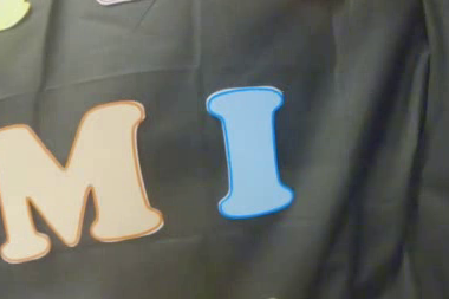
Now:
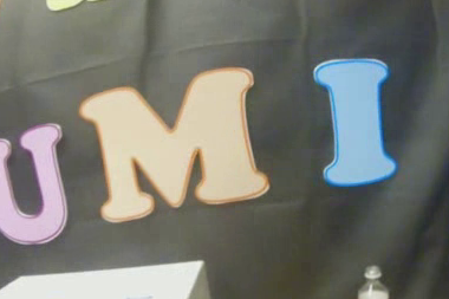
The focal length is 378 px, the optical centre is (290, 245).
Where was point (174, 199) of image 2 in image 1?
[69, 238]
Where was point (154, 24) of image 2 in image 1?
[51, 56]
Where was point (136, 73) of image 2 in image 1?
[31, 109]
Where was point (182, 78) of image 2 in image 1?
[75, 113]
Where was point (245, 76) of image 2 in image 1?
[136, 109]
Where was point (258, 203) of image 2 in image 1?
[153, 240]
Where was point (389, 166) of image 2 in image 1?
[285, 195]
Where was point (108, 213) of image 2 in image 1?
[6, 254]
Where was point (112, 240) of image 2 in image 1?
[12, 281]
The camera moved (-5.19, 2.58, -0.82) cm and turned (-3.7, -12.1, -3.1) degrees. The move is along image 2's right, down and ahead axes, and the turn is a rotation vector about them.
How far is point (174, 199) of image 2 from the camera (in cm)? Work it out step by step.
Same point in image 1: (69, 238)
Lens distortion: too large to triangulate
Depth by eye ≈ 75.6 cm
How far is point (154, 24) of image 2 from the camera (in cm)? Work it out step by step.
Same point in image 1: (51, 56)
Lens distortion: too large to triangulate
Depth by eye ≈ 63.3 cm
